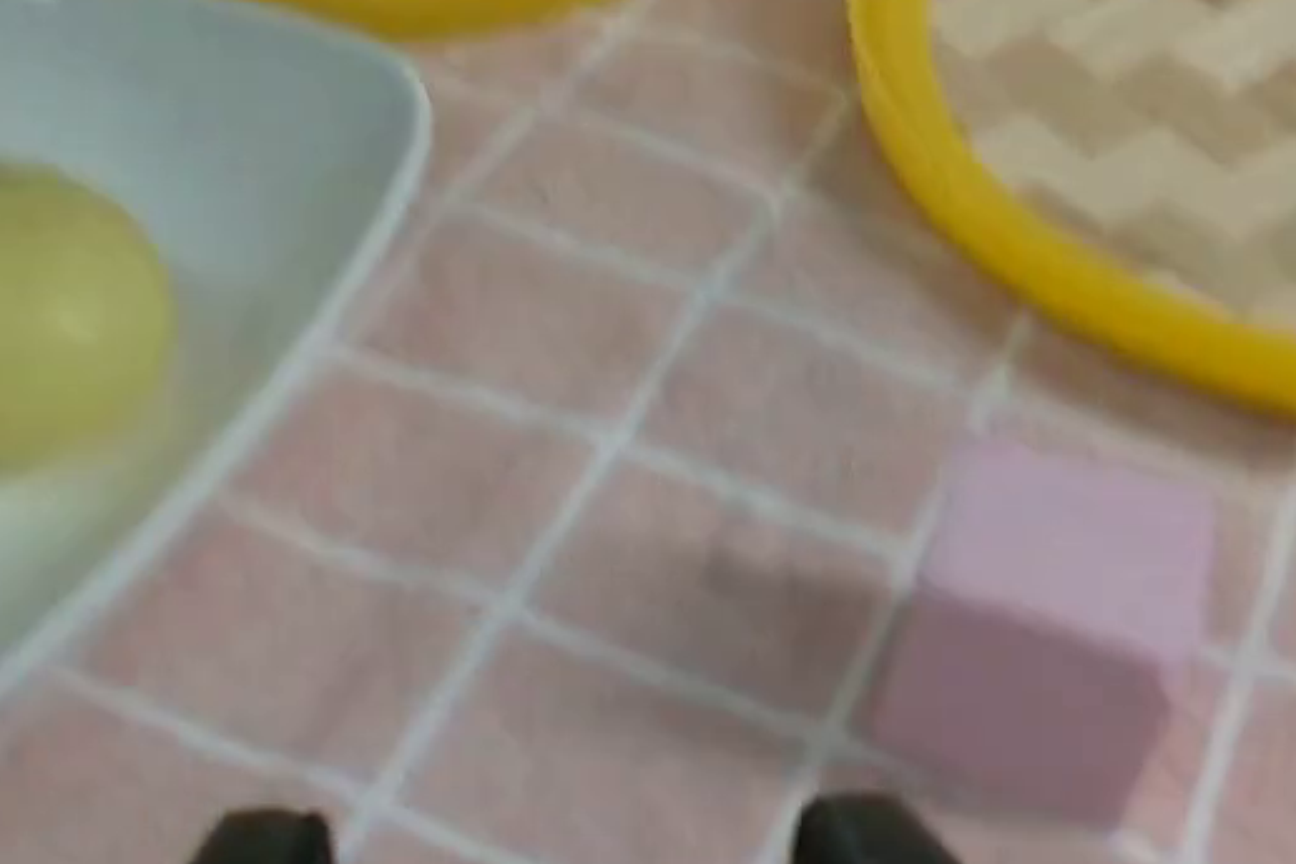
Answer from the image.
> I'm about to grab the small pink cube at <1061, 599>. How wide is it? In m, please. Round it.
0.03 m
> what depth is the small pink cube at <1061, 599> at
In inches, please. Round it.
11 in
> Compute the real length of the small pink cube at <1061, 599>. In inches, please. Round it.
2 in
